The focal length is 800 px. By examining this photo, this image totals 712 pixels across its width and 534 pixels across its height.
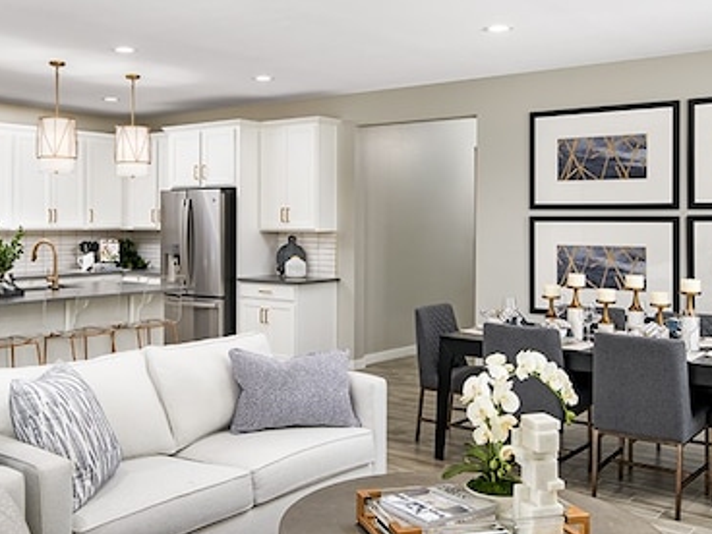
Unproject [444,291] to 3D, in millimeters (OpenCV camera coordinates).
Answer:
(987, 274, 9206)

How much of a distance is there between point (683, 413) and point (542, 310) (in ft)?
8.40

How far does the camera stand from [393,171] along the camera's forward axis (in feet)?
27.4

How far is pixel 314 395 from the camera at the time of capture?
11.9ft

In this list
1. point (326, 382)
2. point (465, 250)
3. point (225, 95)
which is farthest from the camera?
point (465, 250)

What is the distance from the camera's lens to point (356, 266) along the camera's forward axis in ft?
25.3

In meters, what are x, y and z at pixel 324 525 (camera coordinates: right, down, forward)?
(-0.10, 0.76, 2.37)

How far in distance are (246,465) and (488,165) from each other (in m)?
4.15

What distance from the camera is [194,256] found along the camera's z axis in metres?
7.68

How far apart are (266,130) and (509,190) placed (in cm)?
253

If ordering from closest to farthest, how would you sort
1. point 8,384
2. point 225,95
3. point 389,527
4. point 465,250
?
point 389,527 < point 8,384 < point 225,95 < point 465,250

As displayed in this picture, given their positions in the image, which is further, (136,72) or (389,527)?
(136,72)

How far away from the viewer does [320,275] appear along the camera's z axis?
7849mm

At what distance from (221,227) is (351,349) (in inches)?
68.5

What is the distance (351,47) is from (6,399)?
3.54 metres

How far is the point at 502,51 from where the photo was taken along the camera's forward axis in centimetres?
563

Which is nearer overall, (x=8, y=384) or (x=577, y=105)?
(x=8, y=384)

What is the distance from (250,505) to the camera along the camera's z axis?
120 inches

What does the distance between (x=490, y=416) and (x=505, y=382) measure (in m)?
0.12

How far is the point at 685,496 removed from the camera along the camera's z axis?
170 inches

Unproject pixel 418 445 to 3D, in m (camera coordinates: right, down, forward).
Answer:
(0.39, 1.14, 5.16)

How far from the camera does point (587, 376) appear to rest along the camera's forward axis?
190 inches

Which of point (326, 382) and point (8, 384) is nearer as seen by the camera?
point (8, 384)
